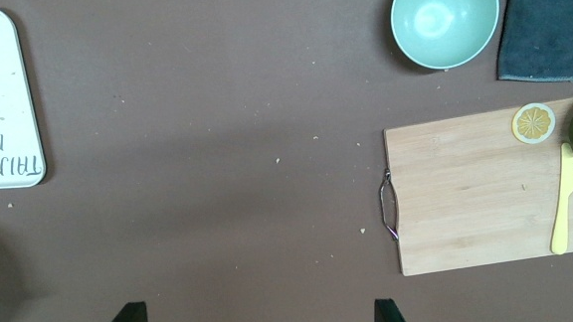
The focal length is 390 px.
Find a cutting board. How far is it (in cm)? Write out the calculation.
Location: (477, 190)
Endpoints: (398, 200), (558, 177)
Span in pixels = sqrt((558 - 398)^2 + (200 - 177)^2) = 162 px
Actual span: about 23.4 cm
Depth = focal length * actual span / span in pixels = 390 * 23.4 / 162 = 56.3 cm
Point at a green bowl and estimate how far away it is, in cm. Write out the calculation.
Location: (446, 6)
Endpoints: (391, 12), (498, 12)
Span in pixels = 498 - 391 = 107 px
Actual span: about 13.2 cm
Depth = focal length * actual span / span in pixels = 390 * 13.2 / 107 = 48.1 cm
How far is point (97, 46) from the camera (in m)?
0.555
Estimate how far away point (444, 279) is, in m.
0.613
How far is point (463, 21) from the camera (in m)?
0.512
